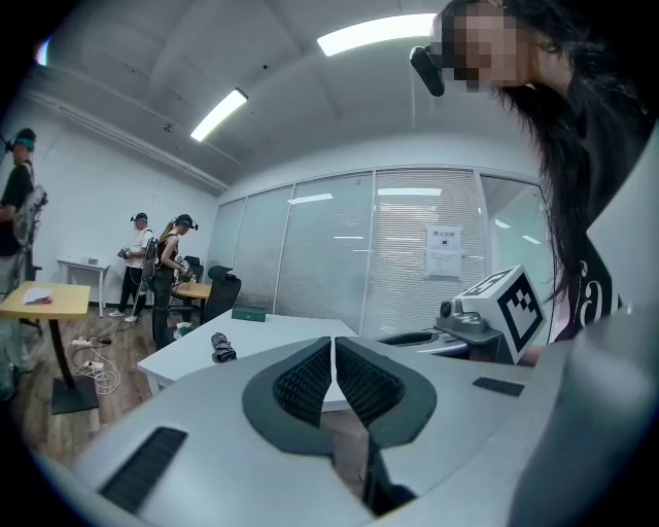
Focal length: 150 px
is the umbrella seen at (222, 348) nearer to camera compared to the spot at (391, 311)
Yes or no?
Yes.
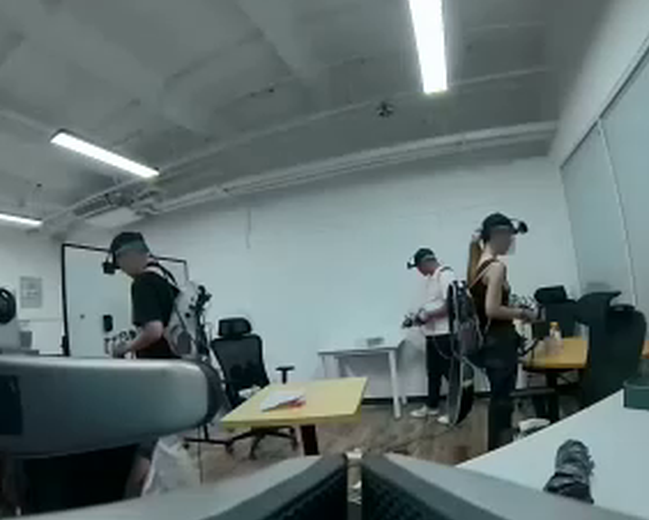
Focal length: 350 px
is the spot at (139, 26) nearer to camera compared to the umbrella seen at (571, 470)
Yes or no?
No.
